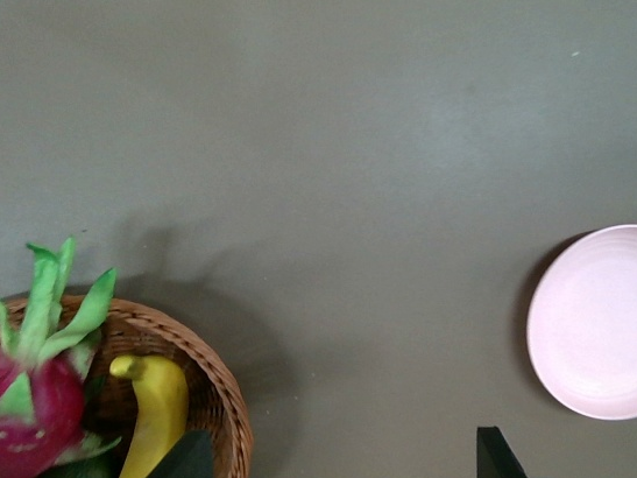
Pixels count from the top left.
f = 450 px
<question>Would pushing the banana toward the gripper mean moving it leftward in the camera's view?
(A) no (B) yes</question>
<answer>A</answer>
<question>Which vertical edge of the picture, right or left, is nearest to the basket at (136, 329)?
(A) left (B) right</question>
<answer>A</answer>
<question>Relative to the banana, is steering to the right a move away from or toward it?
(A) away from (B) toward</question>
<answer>A</answer>
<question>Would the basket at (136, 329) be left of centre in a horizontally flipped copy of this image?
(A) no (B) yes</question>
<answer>A</answer>
